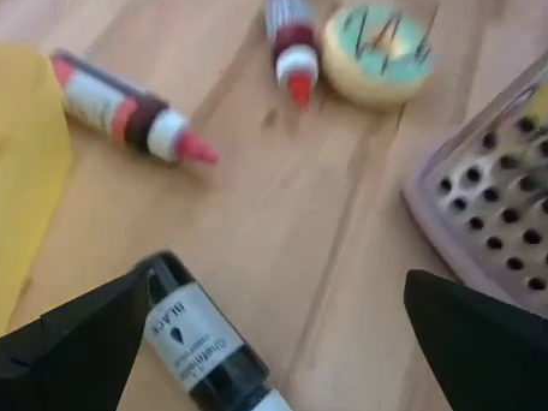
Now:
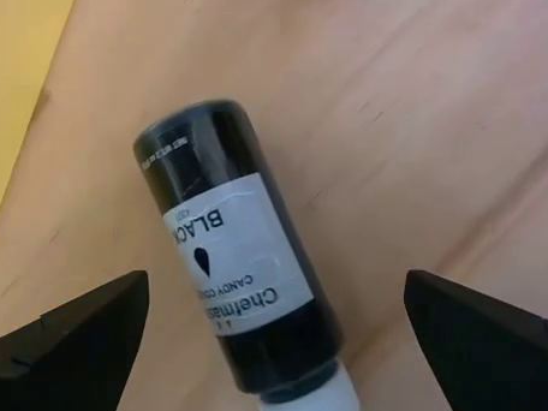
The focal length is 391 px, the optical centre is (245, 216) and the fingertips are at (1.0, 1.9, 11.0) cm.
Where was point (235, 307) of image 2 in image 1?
[203, 355]
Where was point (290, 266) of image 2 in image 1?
[227, 327]
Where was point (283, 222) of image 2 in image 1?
[216, 307]
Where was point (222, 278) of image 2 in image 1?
[192, 340]
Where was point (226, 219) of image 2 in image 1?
[185, 306]
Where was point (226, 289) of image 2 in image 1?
[195, 346]
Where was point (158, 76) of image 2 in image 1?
[109, 256]
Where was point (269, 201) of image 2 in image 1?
[205, 294]
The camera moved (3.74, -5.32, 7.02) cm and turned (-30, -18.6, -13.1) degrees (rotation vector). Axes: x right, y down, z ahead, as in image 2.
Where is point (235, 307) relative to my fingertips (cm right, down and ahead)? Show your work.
Same point in image 1: (203, 355)
Lens distortion: small
Corrected for the turn = (203, 355) rotated by (30, 18.6, 13.1) degrees = (326, 146)
Parallax in y = 146 - 307 = -161 px
Pixels from centre = 146 - 216 = -70 px
Depth = (focal length · move down - pixels from centre · move ahead) / parallax = (391 · (-5.32) - (-70) · 7.02) / (-161) = (-2080.12 - (-491.4)) / (-161) = -1588.72 / (-161) = 9.9 cm
Right of the camera = (x - centre x) · depth / focal length = (235 - 245) · 9.9 / 391 = -0.3 cm
Down from the camera = (y - centre y) · depth / focal length = (307 - 216) · 9.9 / 391 = 2.3 cm
From the fingertips = (right, down, depth) - fingertips = (-0.3, 2.3, 9.9) - (1.0, 1.9, 11.0) = (-1.3, 0.4, -1.1) cm
Would the fingertips close on that exact spot? yes
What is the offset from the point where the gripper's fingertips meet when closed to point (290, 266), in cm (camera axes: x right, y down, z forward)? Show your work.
Same point in image 1: (227, 327)
Lens distortion: small
Corrected for the turn = (227, 327) rotated by (30, 18.6, 13.1) degrees = (357, 126)
Parallax in y = 126 - 266 = -140 px
Pixels from centre = 126 - 216 = -90 px
Depth = (focal length · move down - pixels from centre · move ahead) / parallax = (391 · (-5.32) - (-90) · 7.02) / (-140) = (-2080.12 - (-631.8)) / (-140) = -1448.32 / (-140) = 10.3 cm
Right of the camera = (x - centre x) · depth / focal length = (290 - 245) · 10.3 / 391 = 1.2 cm
Down from the camera = (y - centre y) · depth / focal length = (266 - 216) · 10.3 / 391 = 1.3 cm
From the fingertips = (right, down, depth) - fingertips = (1.2, 1.3, 10.3) - (1.0, 1.9, 11.0) = (0.2, -0.6, -0.7) cm
Would the fingertips close on that exact spot? yes
